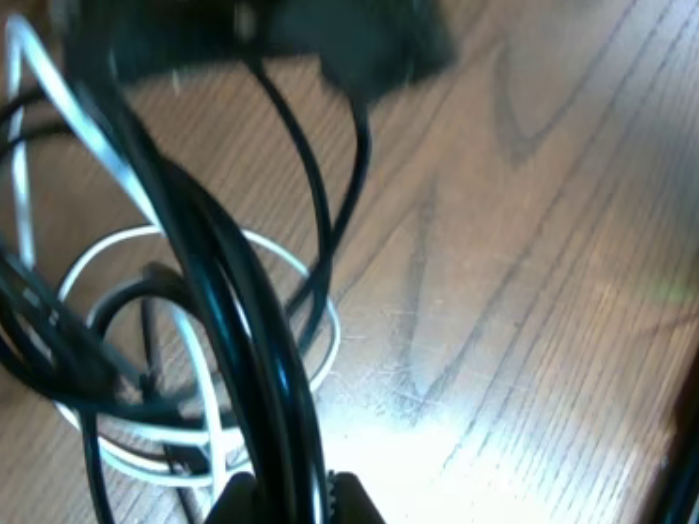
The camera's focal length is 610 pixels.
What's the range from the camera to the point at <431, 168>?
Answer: 301 millimeters
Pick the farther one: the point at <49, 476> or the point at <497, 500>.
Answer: the point at <497, 500>
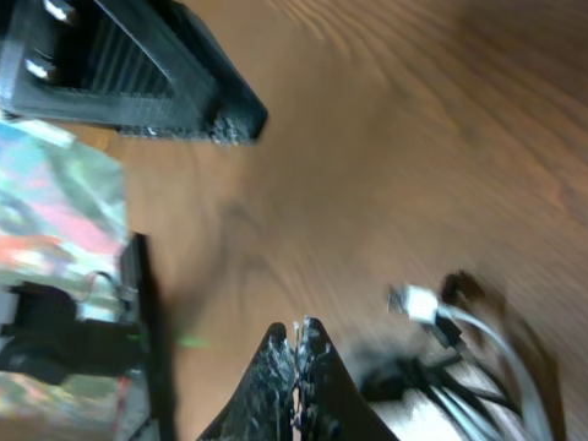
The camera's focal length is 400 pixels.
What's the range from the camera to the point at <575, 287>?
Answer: 198 millimeters
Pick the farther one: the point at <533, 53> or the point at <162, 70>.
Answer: the point at <533, 53>
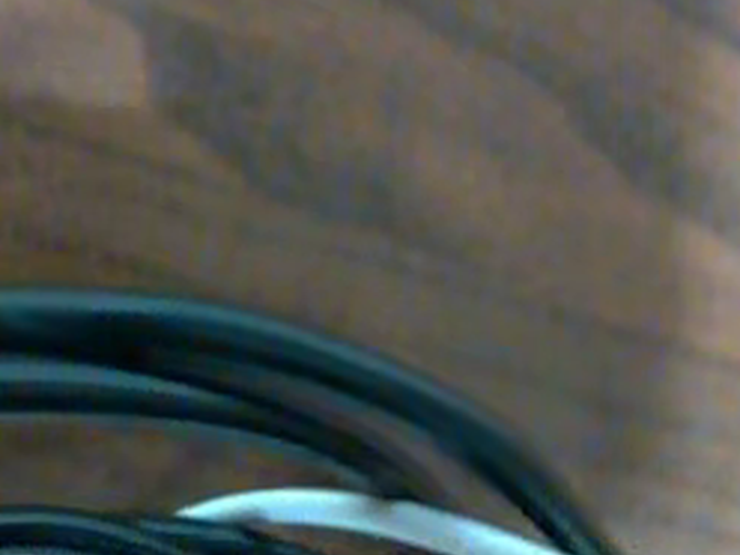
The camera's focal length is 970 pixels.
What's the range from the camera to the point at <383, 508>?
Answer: 99 millimeters
